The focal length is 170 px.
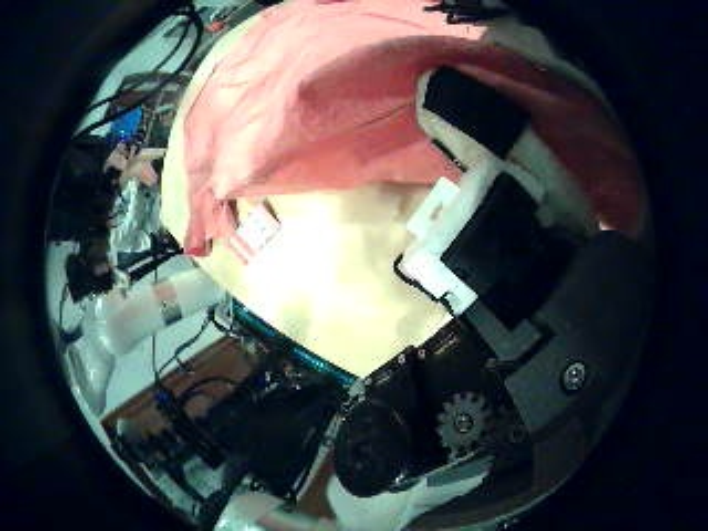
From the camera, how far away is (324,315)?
0.606 ft

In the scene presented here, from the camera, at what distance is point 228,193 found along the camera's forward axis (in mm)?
198

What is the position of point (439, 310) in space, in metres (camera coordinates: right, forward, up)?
(0.083, 0.136, -0.045)

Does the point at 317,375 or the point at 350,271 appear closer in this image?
the point at 350,271

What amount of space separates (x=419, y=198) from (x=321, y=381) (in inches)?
14.13

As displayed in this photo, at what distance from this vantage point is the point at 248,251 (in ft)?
0.68

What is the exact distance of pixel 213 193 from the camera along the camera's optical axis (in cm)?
21.2

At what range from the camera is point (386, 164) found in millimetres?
118

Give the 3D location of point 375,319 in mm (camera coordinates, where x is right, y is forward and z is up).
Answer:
(27, 162, -60)

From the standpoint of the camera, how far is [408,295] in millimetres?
144

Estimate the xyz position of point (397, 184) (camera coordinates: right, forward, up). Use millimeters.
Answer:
(40, 125, 62)

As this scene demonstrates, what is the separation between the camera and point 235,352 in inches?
47.31

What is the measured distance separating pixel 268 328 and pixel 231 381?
0.49 m

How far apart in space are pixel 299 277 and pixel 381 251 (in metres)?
0.10

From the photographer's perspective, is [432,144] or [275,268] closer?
[432,144]

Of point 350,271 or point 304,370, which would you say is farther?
point 304,370

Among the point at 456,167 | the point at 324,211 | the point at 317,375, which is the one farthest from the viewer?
the point at 317,375

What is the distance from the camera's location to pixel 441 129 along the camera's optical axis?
0.10 metres

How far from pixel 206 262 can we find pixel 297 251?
0.24 metres

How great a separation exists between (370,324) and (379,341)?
24mm

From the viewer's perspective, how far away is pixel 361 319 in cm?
16.8

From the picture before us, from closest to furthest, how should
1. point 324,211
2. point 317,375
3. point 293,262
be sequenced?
1. point 324,211
2. point 293,262
3. point 317,375

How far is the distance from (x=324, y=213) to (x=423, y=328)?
146 mm
